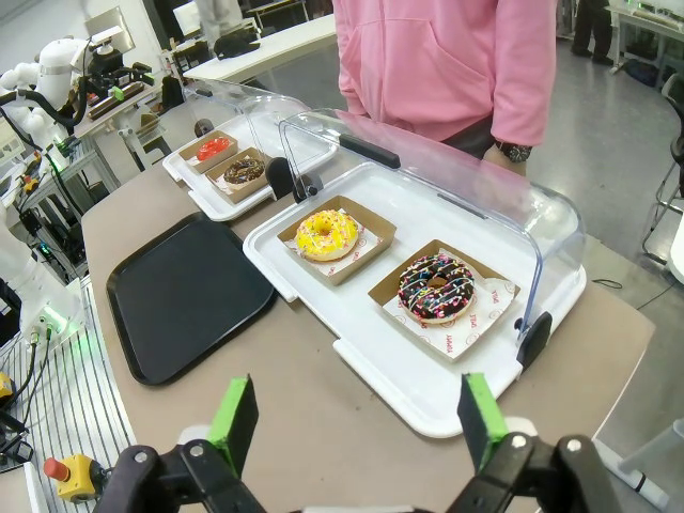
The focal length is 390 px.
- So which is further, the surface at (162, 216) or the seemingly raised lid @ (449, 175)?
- The surface at (162, 216).
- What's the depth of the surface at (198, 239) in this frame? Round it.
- ~70 cm.
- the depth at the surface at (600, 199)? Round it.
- ~161 cm.
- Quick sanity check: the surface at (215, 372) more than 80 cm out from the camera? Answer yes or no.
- No.
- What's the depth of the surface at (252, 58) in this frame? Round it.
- ~150 cm.
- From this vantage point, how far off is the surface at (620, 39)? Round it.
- ~259 cm.
